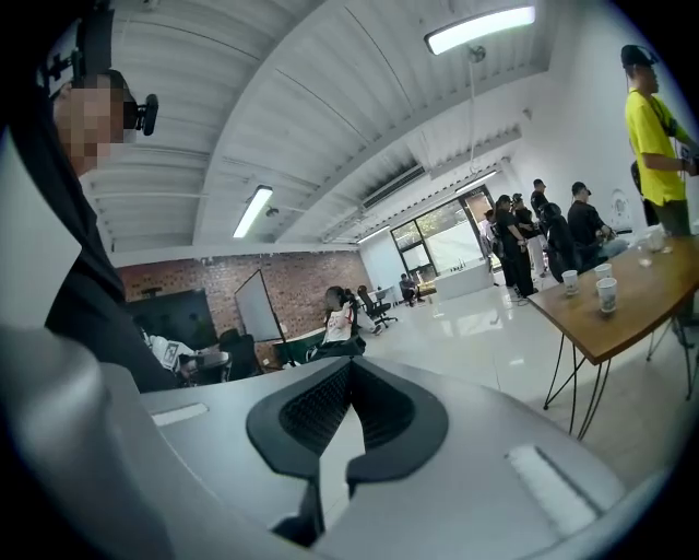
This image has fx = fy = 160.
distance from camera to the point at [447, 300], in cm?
It's roughly 370.1 cm from the lens.
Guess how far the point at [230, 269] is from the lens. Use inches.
That's 99.3 in.
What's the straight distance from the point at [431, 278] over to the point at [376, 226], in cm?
About 245.9 cm.
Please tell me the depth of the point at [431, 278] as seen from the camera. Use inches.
Estimated at 197.2 in.
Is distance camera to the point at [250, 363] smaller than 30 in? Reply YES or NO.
NO
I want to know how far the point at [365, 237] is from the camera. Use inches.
Its depth is about 206.4 in.
